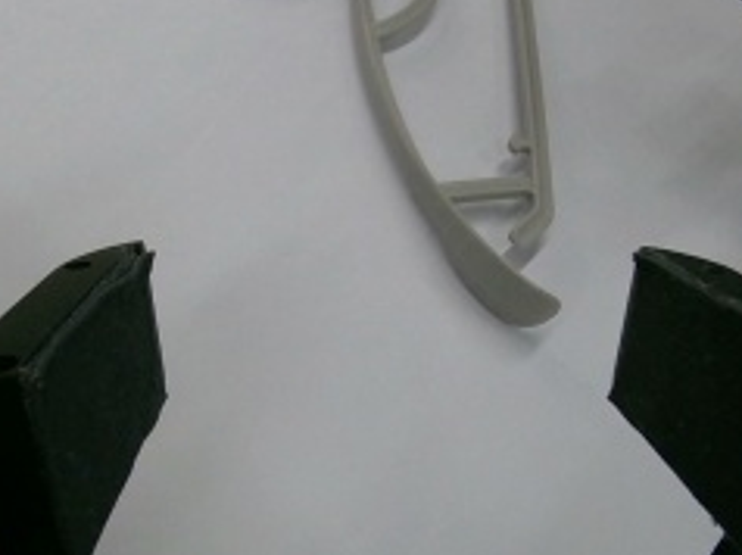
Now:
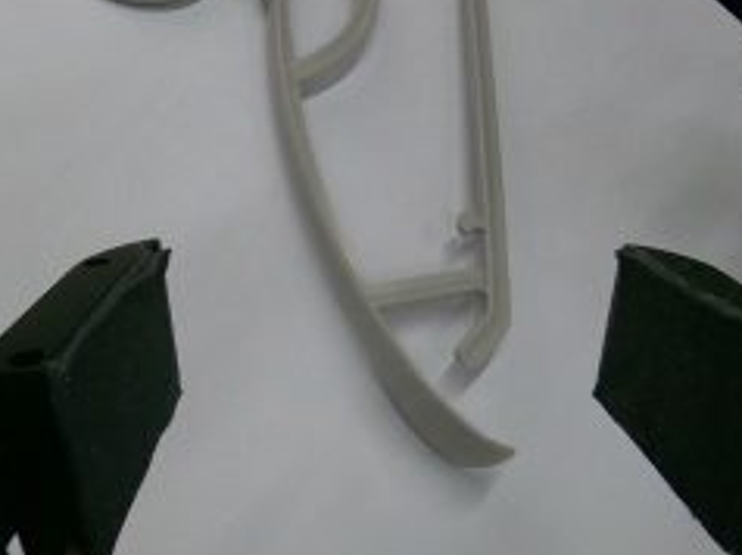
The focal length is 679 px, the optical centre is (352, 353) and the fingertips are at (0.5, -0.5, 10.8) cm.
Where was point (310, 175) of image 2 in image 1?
[390, 104]
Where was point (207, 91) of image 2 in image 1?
[306, 45]
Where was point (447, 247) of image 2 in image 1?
[501, 166]
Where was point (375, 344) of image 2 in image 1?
[445, 226]
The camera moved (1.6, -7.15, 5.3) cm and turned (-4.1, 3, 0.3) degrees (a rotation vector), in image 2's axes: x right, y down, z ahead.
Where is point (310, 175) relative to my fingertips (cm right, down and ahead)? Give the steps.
Same point in image 1: (390, 104)
Lens distortion: small
Without the rotation = (390, 104) rotated by (4.1, -3, -0.3) degrees = (354, 48)
Disparity in y = 48 − 175 = -127 px
Pixels from centre = 48 − 353 = -305 px
Depth = (focal length × move down − pixels from centre × move ahead) / disparity = (679 × (-7.15) − (-305) × 5.3) / (-127) = (-4854.85 − (-1616.5)) / (-127) = -3238.35 / (-127) = 25.5 cm
Right of the camera = (x − centre x) × depth / focal length = (310 − 352) × 25.5 / 679 = -1.6 cm
Down from the camera = (y − centre y) × depth / focal length = (175 − 353) × 25.5 / 679 = -6.7 cm
Offset = (right, down, depth) − fingertips = (-1.6, -6.7, 25.5) − (0.5, -0.5, 10.8) = (-2.1, -6.2, 14.7) cm
Between the fingers? no
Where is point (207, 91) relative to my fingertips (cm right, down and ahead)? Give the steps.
Same point in image 1: (306, 45)
Lens distortion: small
Without the rotation = (306, 45) rotated by (4.1, -3, -0.3) degrees = (266, -17)
Disparity in y = -17 − 91 = -108 px
Pixels from centre = -17 − 353 = -370 px
Depth = (focal length × move down − pixels from centre × move ahead) / disparity = (679 × (-7.15) − (-370) × 5.3) / (-108) = (-4854.85 − (-1961)) / (-108) = -2893.85 / (-108) = 26.8 cm
Right of the camera = (x − centre x) × depth / focal length = (207 − 352) × 26.8 / 679 = -5.7 cm
Down from the camera = (y − centre y) × depth / focal length = (91 − 353) × 26.8 / 679 = -10.3 cm
Offset = (right, down, depth) − fingertips = (-5.7, -10.3, 26.8) − (0.5, -0.5, 10.8) = (-6.2, -9.8, 16.0) cm
Between the fingers? no
